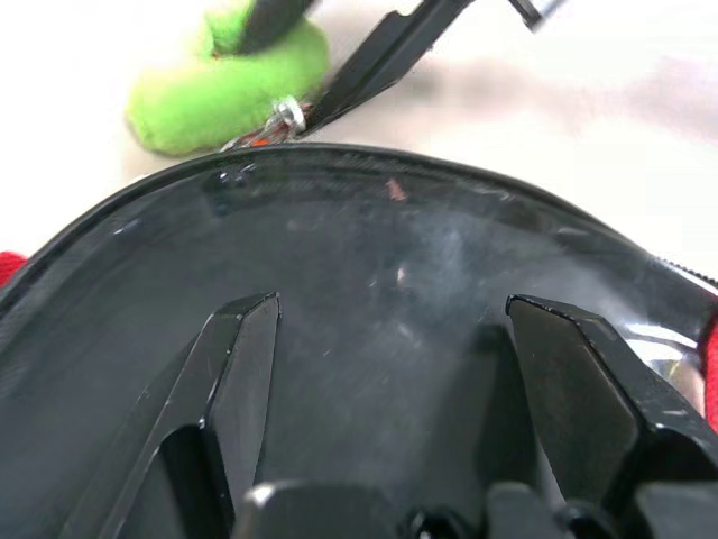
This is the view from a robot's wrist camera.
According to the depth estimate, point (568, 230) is 12.2 cm from the camera.
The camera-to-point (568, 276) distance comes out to 11.6 cm.
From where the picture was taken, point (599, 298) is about 11.2 cm away.
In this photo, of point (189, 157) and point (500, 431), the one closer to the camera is point (500, 431).
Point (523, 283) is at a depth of 11.6 cm.
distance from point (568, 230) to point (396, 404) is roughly 6.9 cm
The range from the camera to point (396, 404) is 9.7 cm.
